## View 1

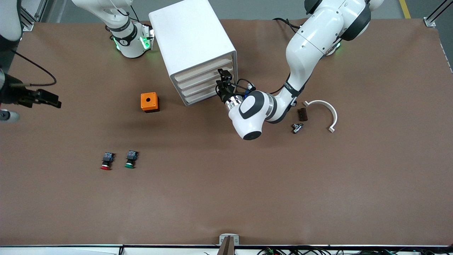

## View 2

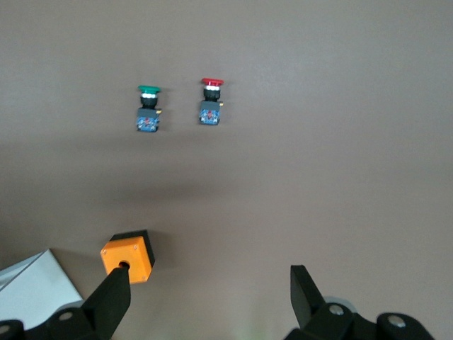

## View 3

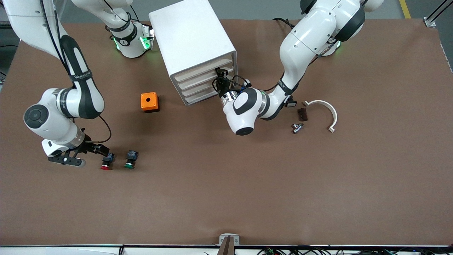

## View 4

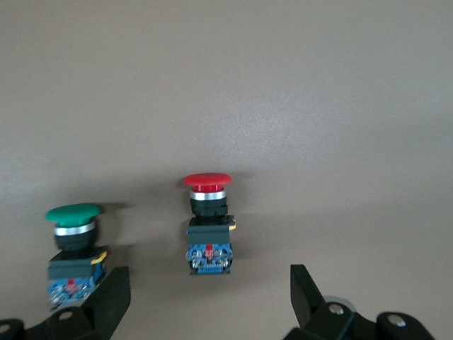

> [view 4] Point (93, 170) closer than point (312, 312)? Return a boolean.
False
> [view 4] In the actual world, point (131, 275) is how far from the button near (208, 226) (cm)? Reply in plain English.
I get 9.2 cm.
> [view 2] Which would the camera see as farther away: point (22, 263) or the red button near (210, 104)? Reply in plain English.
The farther one is point (22, 263).
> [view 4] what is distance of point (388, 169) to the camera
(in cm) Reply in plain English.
Maybe 24.9 cm.
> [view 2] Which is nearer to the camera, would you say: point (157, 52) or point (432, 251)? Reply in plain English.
Point (157, 52) is the nearer one.
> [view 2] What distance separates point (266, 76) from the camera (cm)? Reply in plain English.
Close to 49.0 cm.
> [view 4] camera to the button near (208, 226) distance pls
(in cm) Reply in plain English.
Its depth is about 21.9 cm.
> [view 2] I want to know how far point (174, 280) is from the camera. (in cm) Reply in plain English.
About 59.4 cm.
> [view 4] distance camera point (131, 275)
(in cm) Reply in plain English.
I'd say 24.7 cm.
